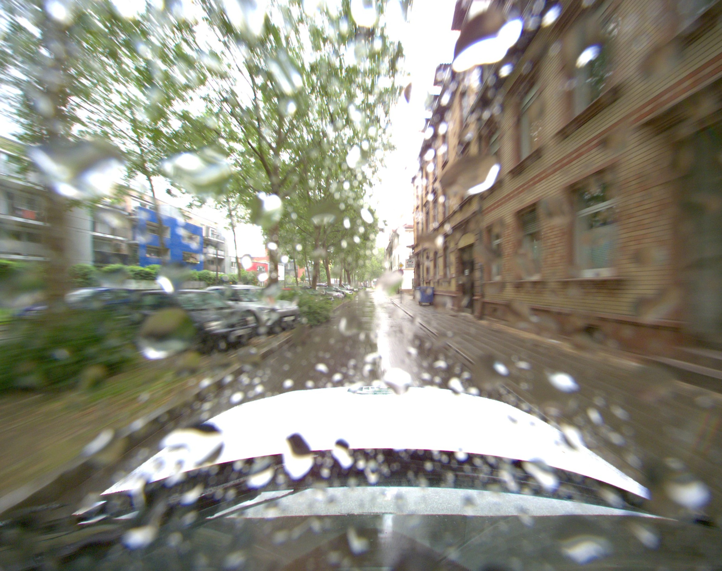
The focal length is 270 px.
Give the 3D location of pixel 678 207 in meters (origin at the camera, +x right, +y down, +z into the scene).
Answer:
(4.62, -1.12, 4.00)

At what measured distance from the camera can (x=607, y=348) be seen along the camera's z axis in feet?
16.6

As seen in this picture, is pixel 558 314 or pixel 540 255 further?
pixel 540 255

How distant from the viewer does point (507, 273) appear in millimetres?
8748

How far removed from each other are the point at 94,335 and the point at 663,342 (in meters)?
8.67

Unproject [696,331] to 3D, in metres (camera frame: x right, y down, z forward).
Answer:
(4.84, 0.68, 3.96)

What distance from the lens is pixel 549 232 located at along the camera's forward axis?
6.68m

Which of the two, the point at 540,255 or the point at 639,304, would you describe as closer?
the point at 639,304

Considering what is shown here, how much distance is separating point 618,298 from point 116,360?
8856 millimetres

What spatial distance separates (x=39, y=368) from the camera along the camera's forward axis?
378 centimetres

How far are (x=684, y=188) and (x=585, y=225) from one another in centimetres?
213

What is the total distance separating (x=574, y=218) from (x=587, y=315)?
218cm

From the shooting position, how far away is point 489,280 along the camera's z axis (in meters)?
9.95

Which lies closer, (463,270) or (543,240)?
(543,240)

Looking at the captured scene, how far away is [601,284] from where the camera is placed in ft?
17.0

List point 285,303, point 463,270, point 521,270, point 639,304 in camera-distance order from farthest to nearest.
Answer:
point 463,270
point 285,303
point 521,270
point 639,304

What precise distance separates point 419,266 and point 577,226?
1936cm

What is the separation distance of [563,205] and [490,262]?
4238 millimetres

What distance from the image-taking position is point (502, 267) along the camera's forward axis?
9099 millimetres

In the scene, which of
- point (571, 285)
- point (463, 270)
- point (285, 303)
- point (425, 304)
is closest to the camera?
point (571, 285)

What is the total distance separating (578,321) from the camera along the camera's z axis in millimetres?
5858

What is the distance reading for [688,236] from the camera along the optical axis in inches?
158

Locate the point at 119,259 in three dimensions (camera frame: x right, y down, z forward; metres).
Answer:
(-25.27, -2.46, 27.73)
